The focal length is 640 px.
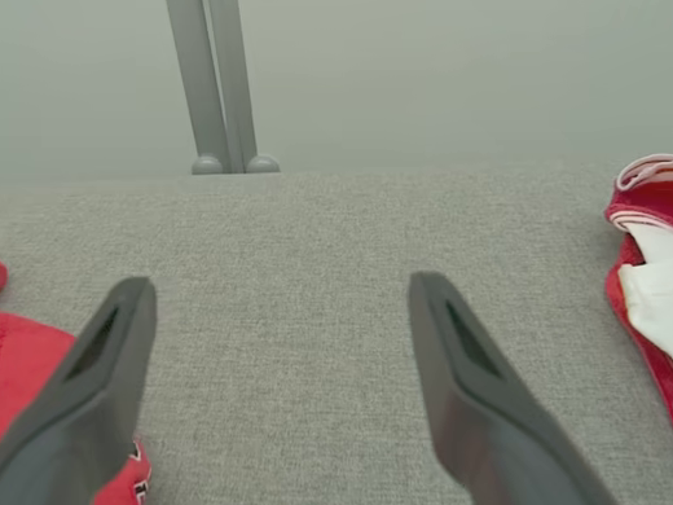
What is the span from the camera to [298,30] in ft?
2.17

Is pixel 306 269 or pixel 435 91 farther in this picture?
pixel 435 91

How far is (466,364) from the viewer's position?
0.291 ft

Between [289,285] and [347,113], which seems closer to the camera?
[289,285]

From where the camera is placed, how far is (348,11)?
2.126 ft

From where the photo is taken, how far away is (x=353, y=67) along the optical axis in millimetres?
682

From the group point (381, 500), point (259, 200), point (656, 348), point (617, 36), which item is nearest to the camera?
point (381, 500)

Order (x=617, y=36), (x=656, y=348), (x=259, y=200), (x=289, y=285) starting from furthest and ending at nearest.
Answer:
1. (x=617, y=36)
2. (x=259, y=200)
3. (x=289, y=285)
4. (x=656, y=348)

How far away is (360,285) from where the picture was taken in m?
0.32

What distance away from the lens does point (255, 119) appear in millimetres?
727

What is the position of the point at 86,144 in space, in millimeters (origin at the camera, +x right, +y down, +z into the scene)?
(-311, -135, 762)

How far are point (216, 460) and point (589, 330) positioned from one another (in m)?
0.17

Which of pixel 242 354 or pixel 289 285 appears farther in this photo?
pixel 289 285

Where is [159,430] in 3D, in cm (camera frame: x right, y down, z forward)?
(-7.0, 7.2, 25.0)

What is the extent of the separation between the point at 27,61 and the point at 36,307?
50.5 cm

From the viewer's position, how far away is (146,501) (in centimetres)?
22.5

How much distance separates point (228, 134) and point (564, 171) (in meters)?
0.43

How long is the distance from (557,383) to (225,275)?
6.53 inches

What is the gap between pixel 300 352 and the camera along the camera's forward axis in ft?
0.93

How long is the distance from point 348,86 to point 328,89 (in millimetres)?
23

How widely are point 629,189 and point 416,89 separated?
392 mm

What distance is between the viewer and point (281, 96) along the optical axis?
0.71 m

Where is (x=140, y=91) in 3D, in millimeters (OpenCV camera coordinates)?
(-227, -188, 718)
